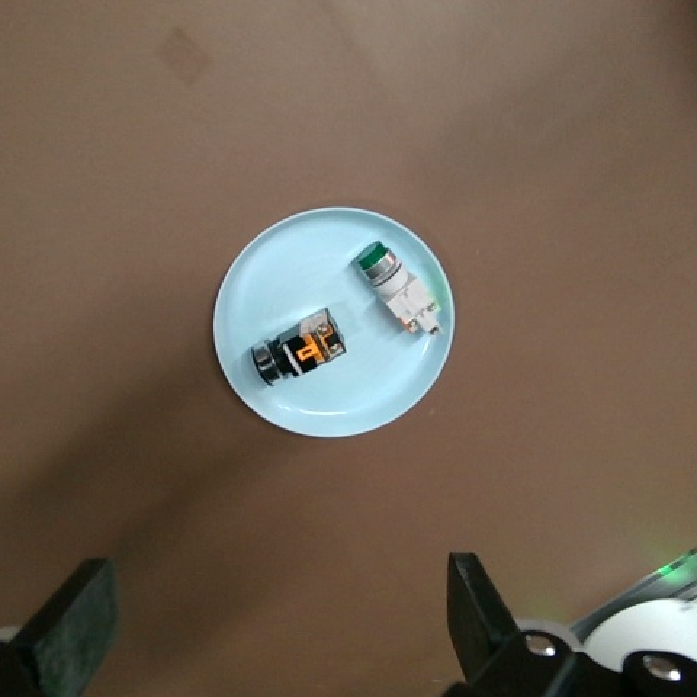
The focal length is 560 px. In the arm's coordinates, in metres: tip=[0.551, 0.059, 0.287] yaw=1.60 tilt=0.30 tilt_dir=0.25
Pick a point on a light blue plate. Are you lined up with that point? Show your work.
Light blue plate: at (295, 272)
Spot straight below the gripper: (281, 296)
Error right in the image: about 0.012 m
Error up in the image: about 0.019 m
Image right, in the arm's axes = (cos(yaw), sin(yaw)) = (cos(1.60), sin(1.60)) = (-0.029, 1.000)
Image up, in the arm's axes = (-sin(yaw), cos(yaw)) = (-1.000, -0.029)
Move = error right * image right + error up * image up = 0.012 * (-0.029, 1.000) + 0.019 * (-1.000, -0.029) = (-0.019, 0.011) m
New position = tip + move = (0.551, 0.059) + (-0.019, 0.011) = (0.532, 0.070) m
Distance to move = sqrt((-0.019)^2 + 0.011^2) = 0.022 m
Lined up (within 0.02 m)? 0.022 >= 0.02, so no
